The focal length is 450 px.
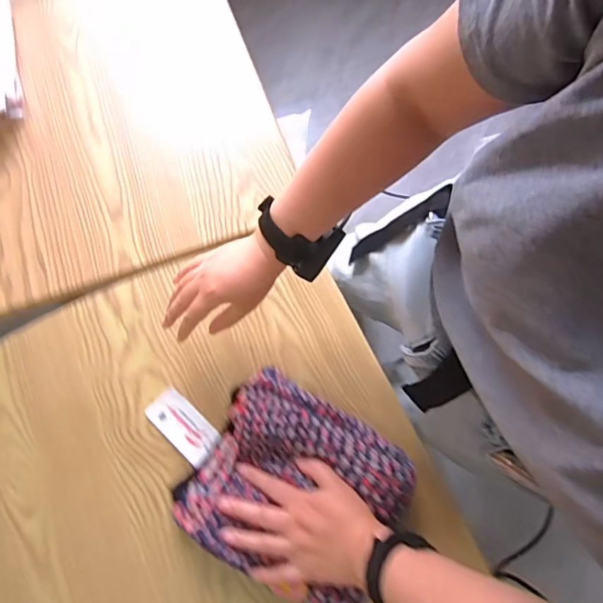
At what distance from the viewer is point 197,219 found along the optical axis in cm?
61.4

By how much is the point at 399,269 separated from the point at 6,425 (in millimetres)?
532

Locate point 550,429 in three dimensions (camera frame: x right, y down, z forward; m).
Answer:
(0.121, 0.060, 0.268)

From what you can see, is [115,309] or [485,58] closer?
[485,58]

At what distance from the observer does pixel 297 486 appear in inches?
21.00

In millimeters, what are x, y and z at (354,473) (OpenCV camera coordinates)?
(46, 173, 527)

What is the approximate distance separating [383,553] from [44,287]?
505 mm

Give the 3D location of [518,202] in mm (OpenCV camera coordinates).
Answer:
(102, -51, 236)

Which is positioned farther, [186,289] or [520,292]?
[186,289]

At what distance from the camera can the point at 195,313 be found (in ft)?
1.570

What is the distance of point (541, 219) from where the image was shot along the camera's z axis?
223 millimetres

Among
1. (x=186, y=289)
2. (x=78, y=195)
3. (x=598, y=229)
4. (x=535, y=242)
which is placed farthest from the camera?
(x=78, y=195)

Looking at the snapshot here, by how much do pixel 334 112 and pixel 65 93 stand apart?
3.373 feet

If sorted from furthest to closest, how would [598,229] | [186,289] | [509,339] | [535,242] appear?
[186,289] → [509,339] → [535,242] → [598,229]

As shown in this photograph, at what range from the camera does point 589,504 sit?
25.1 centimetres

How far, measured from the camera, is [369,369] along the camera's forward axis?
62.9 centimetres

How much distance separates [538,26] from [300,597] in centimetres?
53.6

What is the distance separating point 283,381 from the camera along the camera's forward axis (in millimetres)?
572

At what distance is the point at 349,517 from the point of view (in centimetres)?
50.5

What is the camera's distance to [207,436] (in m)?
0.585

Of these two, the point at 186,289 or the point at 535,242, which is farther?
the point at 186,289

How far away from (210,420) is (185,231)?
250mm

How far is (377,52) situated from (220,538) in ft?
5.325
